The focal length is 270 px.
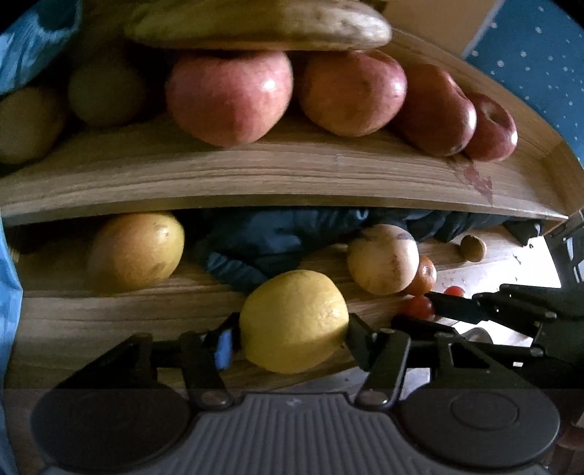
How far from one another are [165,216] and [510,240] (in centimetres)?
38.1

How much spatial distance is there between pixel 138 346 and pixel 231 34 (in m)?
0.117

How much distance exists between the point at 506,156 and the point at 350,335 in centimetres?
21.0

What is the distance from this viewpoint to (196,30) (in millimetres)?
72

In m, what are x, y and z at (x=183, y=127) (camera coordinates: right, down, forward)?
(-0.053, -0.059, 0.109)

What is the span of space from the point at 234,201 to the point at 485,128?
0.654ft

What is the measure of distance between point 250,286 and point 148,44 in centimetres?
14.9

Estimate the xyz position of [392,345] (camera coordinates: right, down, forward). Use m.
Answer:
(0.034, 0.033, 0.087)

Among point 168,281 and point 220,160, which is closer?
point 220,160

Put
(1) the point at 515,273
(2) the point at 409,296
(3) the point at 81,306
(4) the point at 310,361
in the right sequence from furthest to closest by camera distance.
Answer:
(1) the point at 515,273
(2) the point at 409,296
(3) the point at 81,306
(4) the point at 310,361

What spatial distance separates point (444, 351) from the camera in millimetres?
75

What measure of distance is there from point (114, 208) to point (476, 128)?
254 millimetres

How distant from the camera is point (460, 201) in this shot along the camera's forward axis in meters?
0.170

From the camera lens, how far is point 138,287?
0.133 metres

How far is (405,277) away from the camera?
164 millimetres

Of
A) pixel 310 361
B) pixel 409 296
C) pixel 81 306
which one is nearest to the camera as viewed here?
pixel 310 361

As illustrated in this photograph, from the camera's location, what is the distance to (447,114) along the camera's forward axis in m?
0.140

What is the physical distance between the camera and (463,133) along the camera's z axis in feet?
0.482

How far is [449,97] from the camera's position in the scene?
0.443ft

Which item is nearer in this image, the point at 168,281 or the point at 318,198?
the point at 318,198

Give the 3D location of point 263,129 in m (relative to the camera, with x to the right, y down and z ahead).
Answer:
(-0.016, -0.059, 0.120)

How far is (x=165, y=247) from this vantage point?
133 millimetres

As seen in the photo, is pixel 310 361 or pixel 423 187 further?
pixel 423 187
